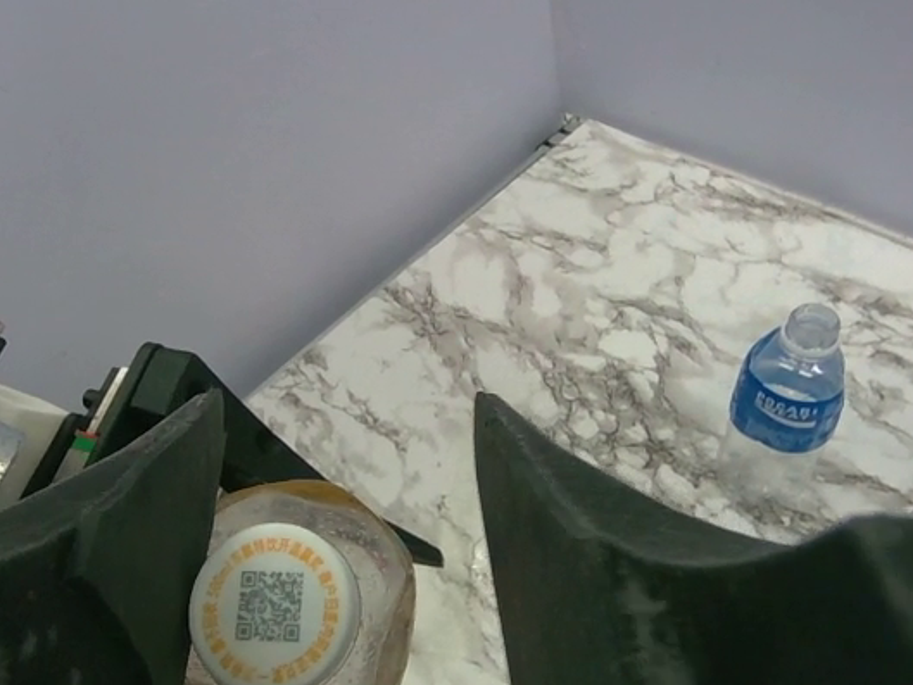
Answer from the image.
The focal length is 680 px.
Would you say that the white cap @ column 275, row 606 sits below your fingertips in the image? Yes.
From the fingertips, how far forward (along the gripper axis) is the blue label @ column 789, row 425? Roughly 5.8 in.
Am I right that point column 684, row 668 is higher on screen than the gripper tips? No.
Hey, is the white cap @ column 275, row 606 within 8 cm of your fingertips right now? Yes.
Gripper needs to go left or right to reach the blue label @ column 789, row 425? Right.
